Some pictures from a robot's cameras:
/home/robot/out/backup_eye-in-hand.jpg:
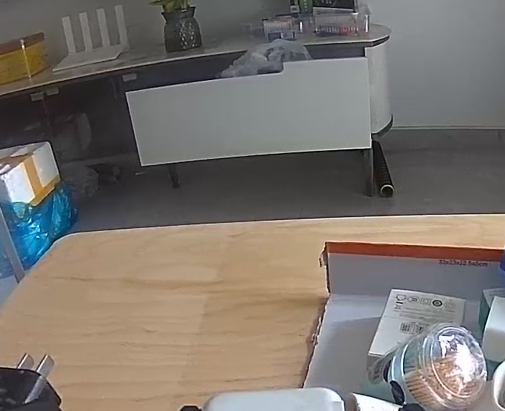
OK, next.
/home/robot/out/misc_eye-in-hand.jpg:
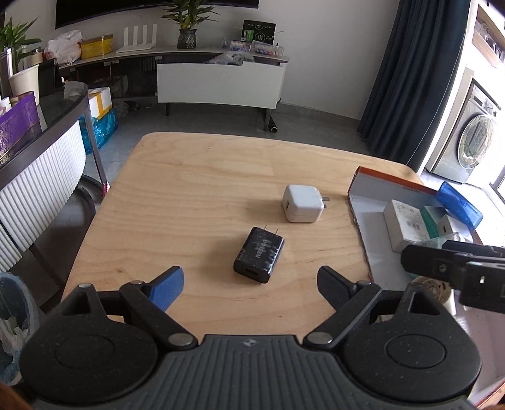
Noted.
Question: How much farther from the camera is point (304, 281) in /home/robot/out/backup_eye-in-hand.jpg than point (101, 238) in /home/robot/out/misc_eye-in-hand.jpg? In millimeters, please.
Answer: 266 millimetres

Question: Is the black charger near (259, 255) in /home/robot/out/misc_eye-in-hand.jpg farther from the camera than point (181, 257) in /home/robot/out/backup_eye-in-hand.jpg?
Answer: No

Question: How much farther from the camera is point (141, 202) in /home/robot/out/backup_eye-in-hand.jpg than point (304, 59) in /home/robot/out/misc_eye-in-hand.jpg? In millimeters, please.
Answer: 487 millimetres

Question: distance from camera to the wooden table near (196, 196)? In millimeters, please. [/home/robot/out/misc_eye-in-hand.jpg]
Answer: 246 millimetres

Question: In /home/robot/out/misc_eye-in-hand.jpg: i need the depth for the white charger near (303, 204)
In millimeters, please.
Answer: 224 millimetres

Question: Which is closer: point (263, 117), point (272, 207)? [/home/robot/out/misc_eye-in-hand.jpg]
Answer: Point (272, 207)

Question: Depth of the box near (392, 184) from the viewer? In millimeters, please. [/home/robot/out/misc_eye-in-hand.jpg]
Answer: 268 millimetres

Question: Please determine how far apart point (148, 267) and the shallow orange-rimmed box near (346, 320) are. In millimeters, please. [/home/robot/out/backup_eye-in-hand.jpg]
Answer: 211 millimetres

